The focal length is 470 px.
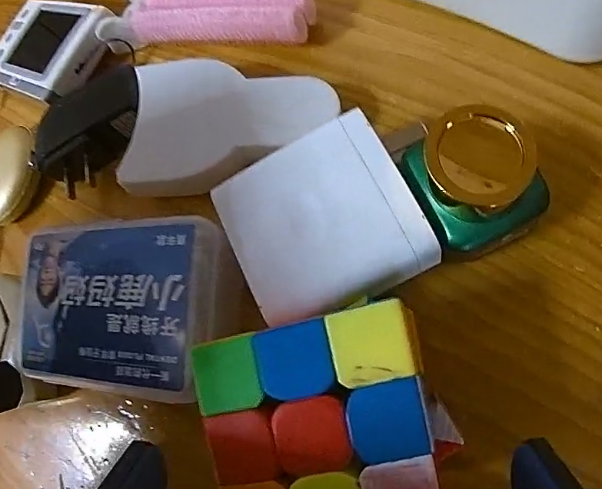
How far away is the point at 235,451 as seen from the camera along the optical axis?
106 mm

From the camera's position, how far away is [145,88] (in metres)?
0.18

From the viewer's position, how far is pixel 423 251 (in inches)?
5.08

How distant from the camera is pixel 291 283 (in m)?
0.14

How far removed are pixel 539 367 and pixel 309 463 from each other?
0.09 metres

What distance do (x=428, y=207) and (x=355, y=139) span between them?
0.03 m

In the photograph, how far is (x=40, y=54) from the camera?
20.9 cm

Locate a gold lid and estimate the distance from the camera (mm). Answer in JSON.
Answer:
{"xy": [477, 183], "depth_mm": 115}

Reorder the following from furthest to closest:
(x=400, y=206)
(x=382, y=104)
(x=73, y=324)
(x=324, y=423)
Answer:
(x=382, y=104), (x=73, y=324), (x=400, y=206), (x=324, y=423)

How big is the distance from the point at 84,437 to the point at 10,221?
12.1 centimetres

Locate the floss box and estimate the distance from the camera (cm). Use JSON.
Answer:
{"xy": [120, 302], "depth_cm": 14.9}

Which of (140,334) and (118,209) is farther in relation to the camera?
(118,209)

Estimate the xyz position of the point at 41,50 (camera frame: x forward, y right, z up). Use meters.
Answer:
(0.210, -0.137, 0.107)

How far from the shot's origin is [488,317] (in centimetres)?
14.7

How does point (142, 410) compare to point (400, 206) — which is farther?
point (142, 410)

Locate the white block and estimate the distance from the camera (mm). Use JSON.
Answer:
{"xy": [326, 224], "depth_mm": 137}

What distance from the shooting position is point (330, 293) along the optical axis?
0.438 feet

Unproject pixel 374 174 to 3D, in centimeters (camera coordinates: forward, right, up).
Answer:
(13.6, 2.1, 2.1)

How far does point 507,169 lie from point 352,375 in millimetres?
65

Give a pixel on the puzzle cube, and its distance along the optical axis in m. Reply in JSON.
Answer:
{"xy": [320, 424], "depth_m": 0.102}

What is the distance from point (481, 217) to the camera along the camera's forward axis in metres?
0.13
